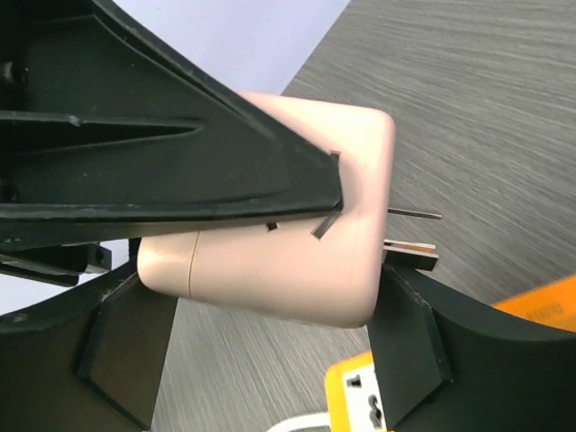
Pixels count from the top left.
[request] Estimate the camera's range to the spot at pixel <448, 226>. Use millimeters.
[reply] 269mm
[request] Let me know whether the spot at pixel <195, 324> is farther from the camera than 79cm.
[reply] Nope
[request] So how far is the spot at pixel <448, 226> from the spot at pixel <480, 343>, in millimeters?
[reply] 220mm
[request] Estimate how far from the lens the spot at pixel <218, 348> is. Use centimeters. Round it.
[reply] 38cm
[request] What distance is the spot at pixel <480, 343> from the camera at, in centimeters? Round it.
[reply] 6cm
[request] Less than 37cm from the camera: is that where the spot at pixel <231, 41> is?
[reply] Nope
